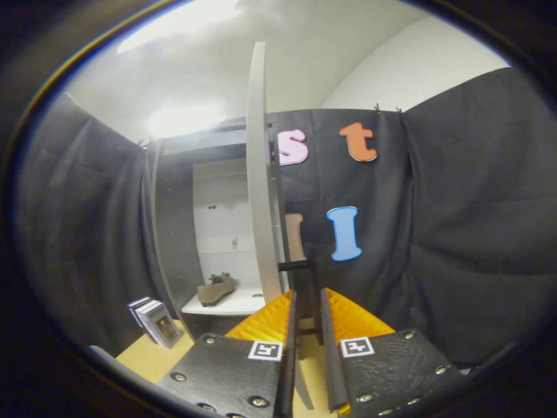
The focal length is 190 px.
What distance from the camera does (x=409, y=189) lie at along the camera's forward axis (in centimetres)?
80.0

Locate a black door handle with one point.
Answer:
[297,266]

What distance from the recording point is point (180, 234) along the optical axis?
592 millimetres

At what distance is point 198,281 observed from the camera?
0.646 meters

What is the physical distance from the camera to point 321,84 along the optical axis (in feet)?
6.082

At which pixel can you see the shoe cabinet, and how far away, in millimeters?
[174, 232], 556 millimeters

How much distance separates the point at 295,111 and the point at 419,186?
822 mm

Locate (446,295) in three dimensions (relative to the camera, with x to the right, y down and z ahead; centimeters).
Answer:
(71.0, 43.1, 49.3)

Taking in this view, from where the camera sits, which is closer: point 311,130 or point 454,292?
point 454,292

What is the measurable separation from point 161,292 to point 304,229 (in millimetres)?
921

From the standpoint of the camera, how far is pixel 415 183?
76.8 cm

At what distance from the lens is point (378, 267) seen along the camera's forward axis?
80.5 cm

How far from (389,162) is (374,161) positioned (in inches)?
3.06

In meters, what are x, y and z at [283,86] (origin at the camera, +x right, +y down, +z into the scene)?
(-0.014, -1.779, 1.930)

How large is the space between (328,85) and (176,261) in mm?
2545

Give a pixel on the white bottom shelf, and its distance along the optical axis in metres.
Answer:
[227, 306], 0.500 metres

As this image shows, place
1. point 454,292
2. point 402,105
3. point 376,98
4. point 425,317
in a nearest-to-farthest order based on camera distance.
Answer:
point 454,292
point 425,317
point 402,105
point 376,98

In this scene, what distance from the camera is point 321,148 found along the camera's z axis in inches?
35.76

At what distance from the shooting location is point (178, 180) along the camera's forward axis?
24.44 inches

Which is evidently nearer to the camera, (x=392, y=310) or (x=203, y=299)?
(x=203, y=299)

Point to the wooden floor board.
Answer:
(154, 357)
